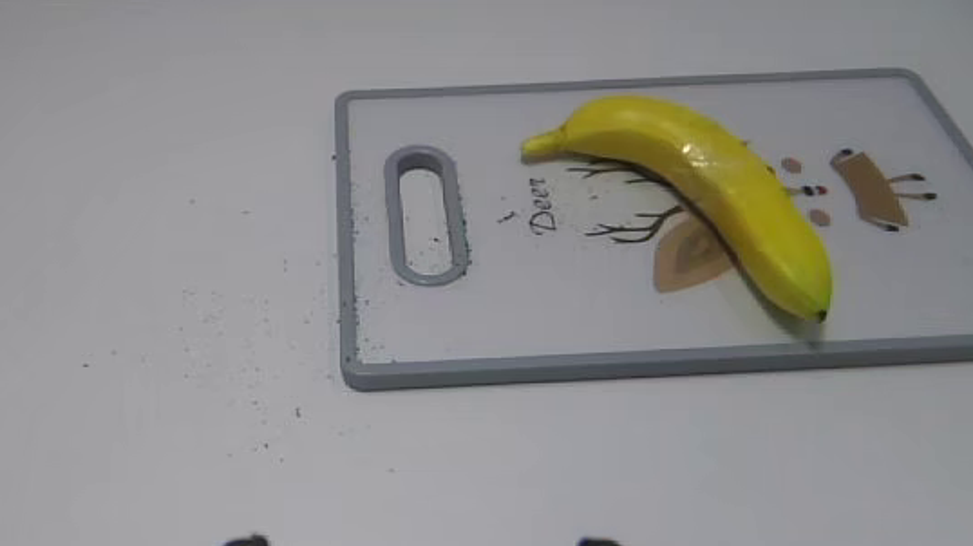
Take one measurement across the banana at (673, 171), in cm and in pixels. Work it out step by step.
Real size ≈ 15.9 cm
Edge pixels: (573, 112), (829, 262)
Size in the image = √((829 − 573)² + (262 − 112)²) = 297 px
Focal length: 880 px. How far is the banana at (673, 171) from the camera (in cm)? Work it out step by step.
Depth = focal length × real size / size in the image = 880 × 15.9 / 297 = 47.1 cm
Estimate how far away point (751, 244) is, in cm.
42.4
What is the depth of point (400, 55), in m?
0.58
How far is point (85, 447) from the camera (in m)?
0.40
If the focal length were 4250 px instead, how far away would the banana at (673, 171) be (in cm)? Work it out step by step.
Depth = focal length × real size / size in the image = 4250 × 15.9 / 297 = 227.5 cm
